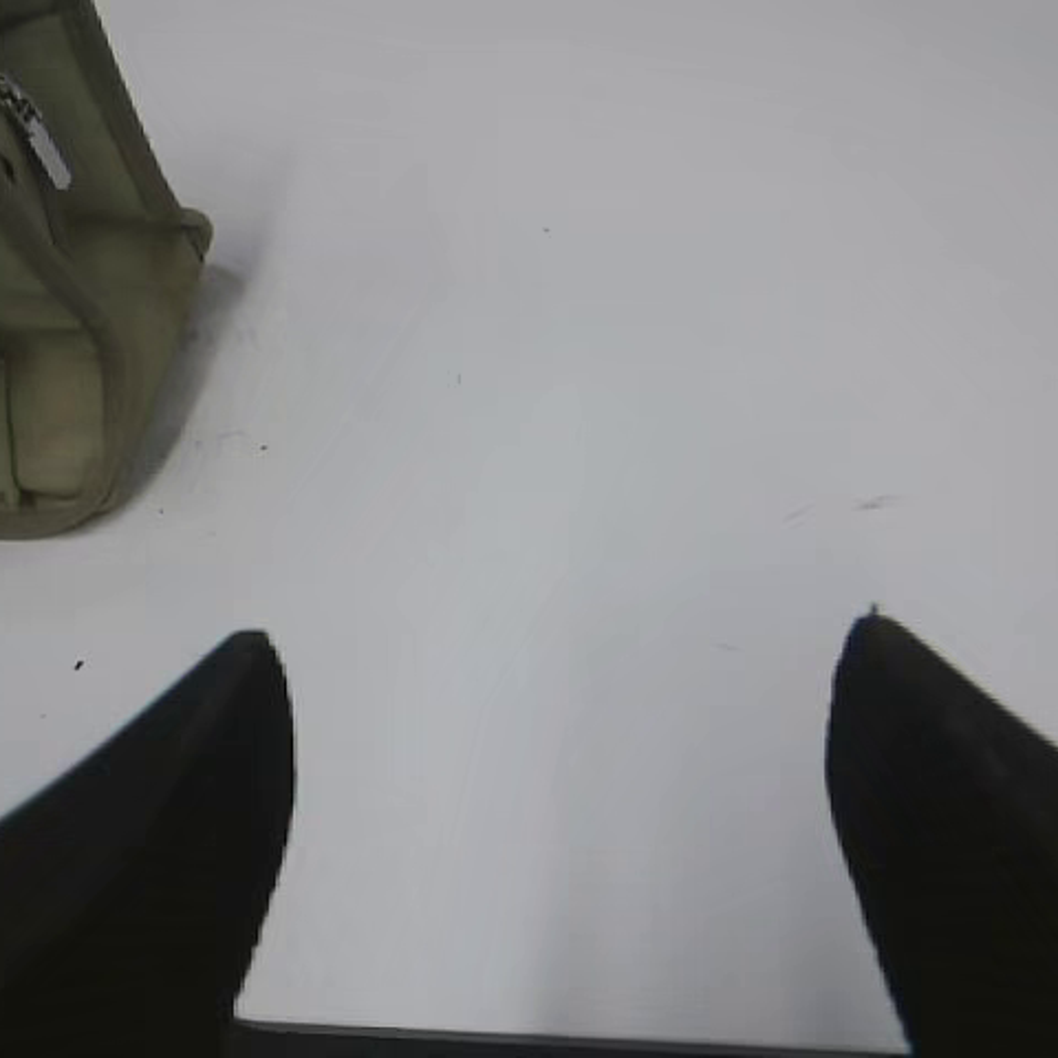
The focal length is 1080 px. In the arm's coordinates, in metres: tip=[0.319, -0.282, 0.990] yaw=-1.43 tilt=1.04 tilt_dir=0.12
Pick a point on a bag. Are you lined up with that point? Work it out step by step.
Bag: pixel (31, 247)
Spot straight below the gripper: (522, 1038)
Offset right in the image ≈ -0.153 m
Offset up in the image ≈ 0.208 m
Image right, in the arm's axes = (cos(yaw), sin(yaw)) = (cos(-1.43), sin(-1.43)) = (0.140, -0.990)
Image up, in the arm's axes = (-sin(yaw), cos(yaw)) = (0.990, 0.140)
Move = offset right * image right + offset up * image up = -0.153 * (0.140, -0.990) + 0.208 * (0.990, 0.140) = (0.184, 0.181) m
Goal = tip + move = (0.319, -0.282) + (0.184, 0.181) = (0.503, -0.101) m
Length of the move = sqrt(0.184^2 + 0.181^2) = 0.258 m
Lined up (within 0.02 m)? 0.258 >= 0.02, so no
